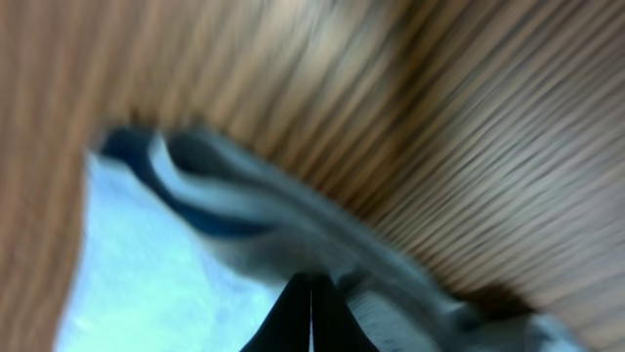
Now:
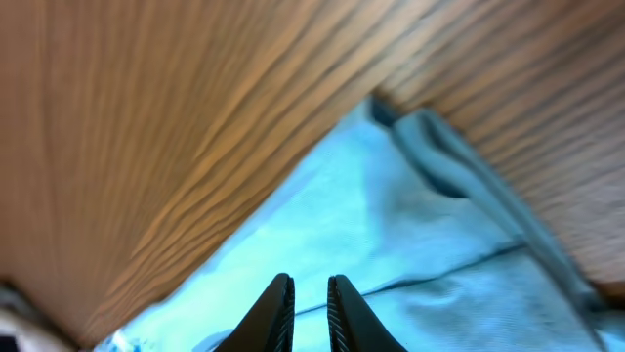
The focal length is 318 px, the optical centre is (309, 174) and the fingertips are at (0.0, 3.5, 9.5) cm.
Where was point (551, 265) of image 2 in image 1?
[406, 290]
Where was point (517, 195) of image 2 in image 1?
[349, 214]
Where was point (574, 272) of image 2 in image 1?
[436, 289]
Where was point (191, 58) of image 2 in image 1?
out of view
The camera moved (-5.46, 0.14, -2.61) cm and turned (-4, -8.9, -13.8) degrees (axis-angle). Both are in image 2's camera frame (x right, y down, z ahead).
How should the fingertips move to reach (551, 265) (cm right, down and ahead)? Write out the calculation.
Same point in image 1: (406, 290)
Lens distortion: small
Without the rotation = (406, 290) rotated by (4, 8.9, 13.8) degrees = (430, 297)
Disparity in x = 430 - 551 = -121 px
Pixels from centre = 430 - 309 = 121 px
Depth = (focal length * move right - pixels from centre * move ahead) / disparity = (318 * (-5.46) - 121 * (-2.61)) / (-121) = (-1736.28 - (-315.81)) / (-121) = -1420.47 / (-121) = 11.7 cm
Right of the camera = (x - centre x) * depth / focal length = (551 - 309) * 11.7 / 318 = 8.9 cm
Down from the camera = (y - centre y) * depth / focal length = (265 - 174) * 11.7 / 318 = 3.3 cm
Offset = (right, down, depth) - fingertips = (8.9, 3.3, 11.7) - (0.0, 3.5, 9.5) = (8.9, -0.2, 2.2) cm
Between the fingers? no
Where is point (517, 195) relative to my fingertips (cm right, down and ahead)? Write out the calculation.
Same point in image 1: (349, 214)
Lens distortion: small
Without the rotation = (349, 214) rotated by (4, 8.9, 13.8) degrees = (391, 207)
Disparity in x = 391 - 517 = -126 px
Pixels from centre = 391 - 309 = 82 px
Depth = (focal length * move right - pixels from centre * move ahead) / disparity = (318 * (-5.46) - 82 * (-2.61)) / (-126) = (-1736.28 - (-214.02)) / (-126) = -1522.26 / (-126) = 12.1 cm
Right of the camera = (x - centre x) * depth / focal length = (517 - 309) * 12.1 / 318 = 7.9 cm
Down from the camera = (y - centre y) * depth / focal length = (195 - 174) * 12.1 / 318 = 0.8 cm
Offset = (right, down, depth) - fingertips = (7.9, 0.8, 12.1) - (0.0, 3.5, 9.5) = (7.9, -2.7, 2.6) cm
Between the fingers? no
